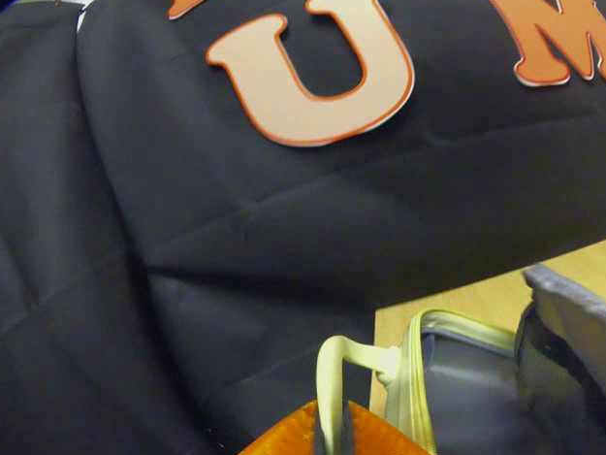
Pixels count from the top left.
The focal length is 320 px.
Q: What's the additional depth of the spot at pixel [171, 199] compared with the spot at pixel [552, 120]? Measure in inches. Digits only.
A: 7.3
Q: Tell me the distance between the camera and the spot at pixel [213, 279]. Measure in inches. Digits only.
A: 23.1
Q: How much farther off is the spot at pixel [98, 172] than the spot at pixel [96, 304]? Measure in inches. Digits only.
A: 5.0
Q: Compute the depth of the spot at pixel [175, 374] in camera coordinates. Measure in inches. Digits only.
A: 19.7
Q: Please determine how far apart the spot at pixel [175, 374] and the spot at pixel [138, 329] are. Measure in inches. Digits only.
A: 4.9
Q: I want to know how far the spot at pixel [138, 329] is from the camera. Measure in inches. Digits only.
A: 19.2
